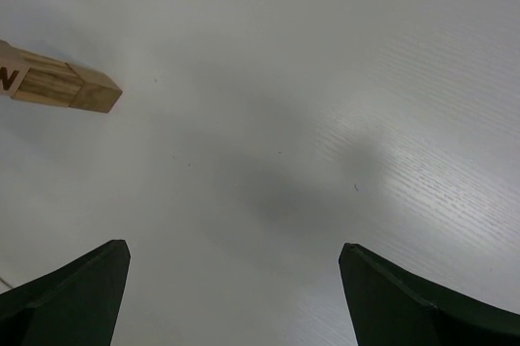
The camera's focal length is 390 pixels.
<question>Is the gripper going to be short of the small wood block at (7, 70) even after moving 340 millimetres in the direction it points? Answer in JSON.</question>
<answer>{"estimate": false}</answer>
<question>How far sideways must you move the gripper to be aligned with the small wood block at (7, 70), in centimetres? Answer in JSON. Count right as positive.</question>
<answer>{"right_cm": -16.0}</answer>
